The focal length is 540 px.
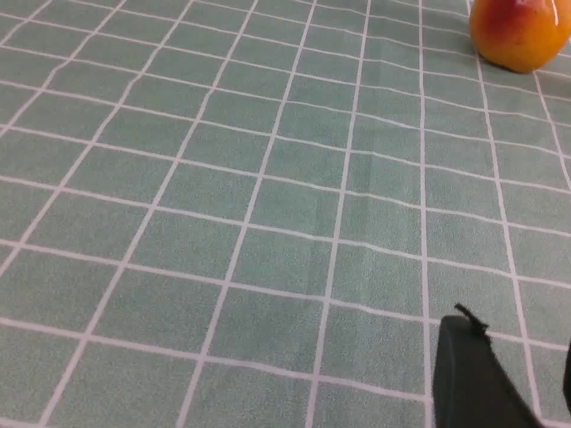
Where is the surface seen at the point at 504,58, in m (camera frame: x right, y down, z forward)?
(0.175, -0.125, 0.424)

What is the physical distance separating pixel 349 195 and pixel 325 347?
0.335 ft

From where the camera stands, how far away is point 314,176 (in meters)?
0.317

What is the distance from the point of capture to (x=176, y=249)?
0.268 m

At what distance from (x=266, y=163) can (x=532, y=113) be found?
0.703 feet

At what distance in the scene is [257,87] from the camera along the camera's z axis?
1.233 ft

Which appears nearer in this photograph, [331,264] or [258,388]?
[258,388]

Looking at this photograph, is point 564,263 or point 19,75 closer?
point 564,263

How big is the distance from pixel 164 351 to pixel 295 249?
8.3 centimetres

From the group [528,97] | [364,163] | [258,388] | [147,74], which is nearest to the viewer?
[258,388]

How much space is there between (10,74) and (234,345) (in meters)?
0.243

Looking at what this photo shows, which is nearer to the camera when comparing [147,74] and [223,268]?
[223,268]

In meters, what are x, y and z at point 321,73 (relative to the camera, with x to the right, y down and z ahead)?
(0.027, -0.105, 0.400)

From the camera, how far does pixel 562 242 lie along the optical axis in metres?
0.301

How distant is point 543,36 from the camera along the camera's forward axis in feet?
1.323

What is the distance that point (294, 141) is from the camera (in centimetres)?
33.8

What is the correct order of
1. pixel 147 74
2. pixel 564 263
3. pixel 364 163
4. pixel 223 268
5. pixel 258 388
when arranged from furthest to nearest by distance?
pixel 147 74 > pixel 364 163 > pixel 564 263 > pixel 223 268 > pixel 258 388

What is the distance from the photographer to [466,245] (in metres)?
0.291

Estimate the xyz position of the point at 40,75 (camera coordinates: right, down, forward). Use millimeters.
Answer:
(-156, -89, 357)

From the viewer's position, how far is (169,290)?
25.0 cm

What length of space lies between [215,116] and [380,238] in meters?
0.136

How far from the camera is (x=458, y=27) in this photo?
0.483 meters

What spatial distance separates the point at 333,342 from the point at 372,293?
35mm
